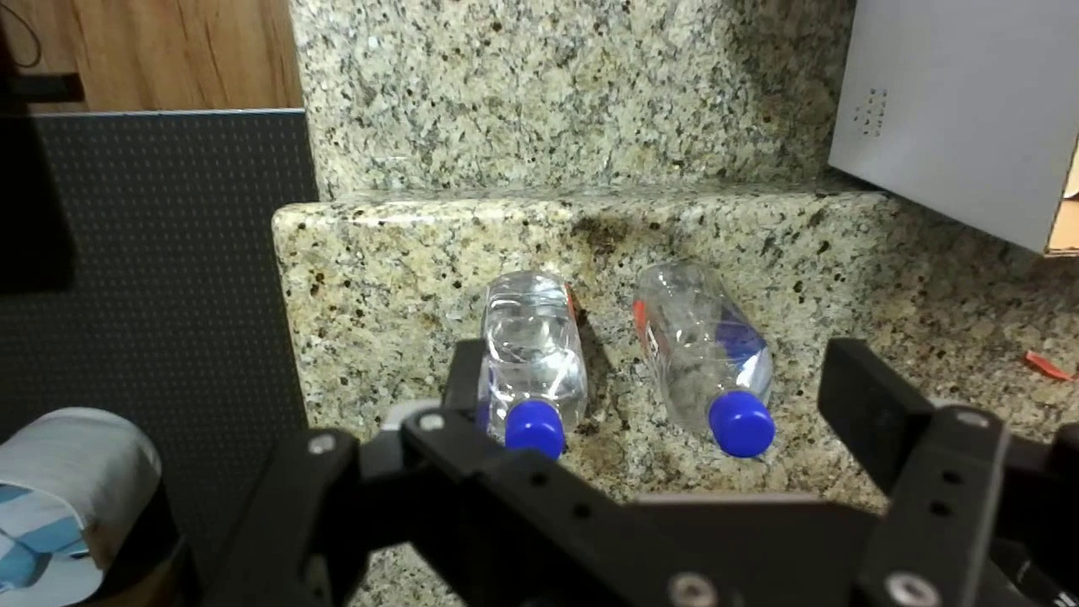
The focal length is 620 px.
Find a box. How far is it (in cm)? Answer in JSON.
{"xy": [957, 120], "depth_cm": 38.2}
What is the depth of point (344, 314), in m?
0.471
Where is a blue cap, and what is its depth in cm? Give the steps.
Location: (739, 420)
Opposite edges: (724, 393), (757, 454)
Size in the image = sqrt((757 - 724)^2 + (454 - 393)^2) = 69 px
True size ≈ 3.4 cm
Distance from the camera = focal length * true size / size in the image = 620 * 3.4 / 69 = 30.6 cm
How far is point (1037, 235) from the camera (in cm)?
32.1
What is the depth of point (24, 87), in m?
1.308
